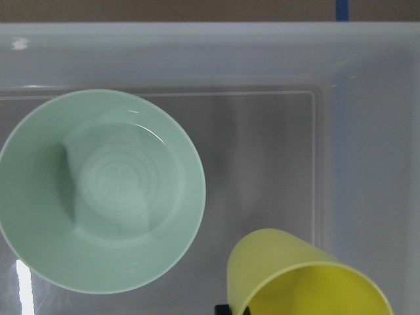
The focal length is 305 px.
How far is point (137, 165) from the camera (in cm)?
21.7
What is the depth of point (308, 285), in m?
0.197
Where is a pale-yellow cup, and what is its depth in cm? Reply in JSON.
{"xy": [282, 269], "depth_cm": 15.8}
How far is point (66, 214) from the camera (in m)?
0.214
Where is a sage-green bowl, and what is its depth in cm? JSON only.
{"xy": [99, 190], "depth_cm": 21.6}
